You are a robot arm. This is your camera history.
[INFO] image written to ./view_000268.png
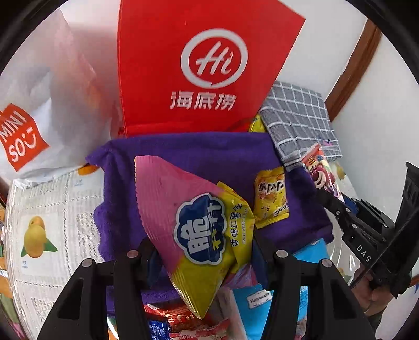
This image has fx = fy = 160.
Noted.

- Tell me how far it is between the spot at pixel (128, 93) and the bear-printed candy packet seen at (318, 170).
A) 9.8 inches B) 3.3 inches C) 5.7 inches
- A)
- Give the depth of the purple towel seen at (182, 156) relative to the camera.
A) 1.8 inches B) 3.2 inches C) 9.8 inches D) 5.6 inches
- C)
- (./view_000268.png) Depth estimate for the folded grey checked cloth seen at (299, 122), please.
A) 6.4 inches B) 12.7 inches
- B)
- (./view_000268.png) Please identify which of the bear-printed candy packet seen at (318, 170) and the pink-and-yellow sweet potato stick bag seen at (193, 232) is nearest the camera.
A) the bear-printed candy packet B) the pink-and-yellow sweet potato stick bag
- B)
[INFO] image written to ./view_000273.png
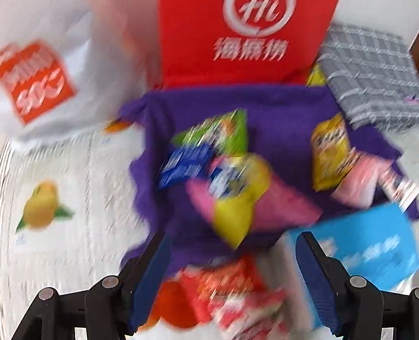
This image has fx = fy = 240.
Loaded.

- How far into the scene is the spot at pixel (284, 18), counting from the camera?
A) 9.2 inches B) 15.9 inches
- A)
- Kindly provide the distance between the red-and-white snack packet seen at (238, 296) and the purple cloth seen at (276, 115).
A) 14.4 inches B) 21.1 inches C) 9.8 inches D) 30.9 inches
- C)
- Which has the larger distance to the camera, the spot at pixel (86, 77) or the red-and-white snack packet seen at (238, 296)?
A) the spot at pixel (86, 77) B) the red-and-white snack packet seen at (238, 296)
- A)
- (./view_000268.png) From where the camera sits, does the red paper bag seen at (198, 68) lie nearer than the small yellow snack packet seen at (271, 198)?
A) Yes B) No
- A)
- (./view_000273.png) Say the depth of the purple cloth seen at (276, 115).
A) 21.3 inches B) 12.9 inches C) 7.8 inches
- B)
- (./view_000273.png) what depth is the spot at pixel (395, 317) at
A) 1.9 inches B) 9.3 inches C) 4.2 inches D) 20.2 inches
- A)
